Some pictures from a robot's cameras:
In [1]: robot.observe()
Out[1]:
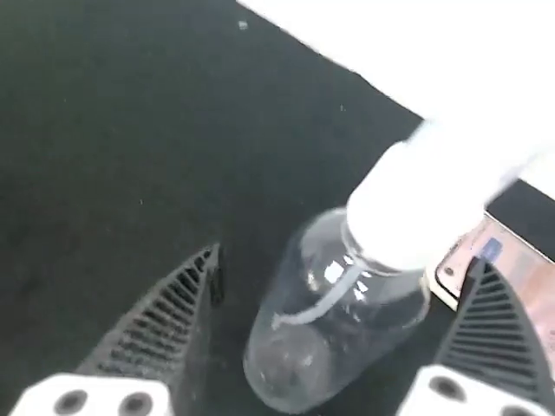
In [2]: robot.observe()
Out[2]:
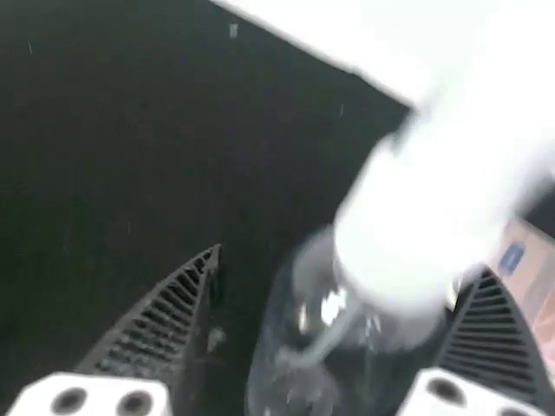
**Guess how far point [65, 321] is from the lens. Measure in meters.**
~0.164 m

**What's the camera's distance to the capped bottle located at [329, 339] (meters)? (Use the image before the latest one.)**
~0.111 m

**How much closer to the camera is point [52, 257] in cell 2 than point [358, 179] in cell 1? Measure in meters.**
0.074 m

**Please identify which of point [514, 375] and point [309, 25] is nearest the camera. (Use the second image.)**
Point [514, 375]

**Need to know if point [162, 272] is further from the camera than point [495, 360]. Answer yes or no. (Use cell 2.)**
Yes

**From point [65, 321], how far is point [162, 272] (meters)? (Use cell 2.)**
~0.043 m

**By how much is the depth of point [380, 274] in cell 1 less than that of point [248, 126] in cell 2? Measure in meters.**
0.161 m

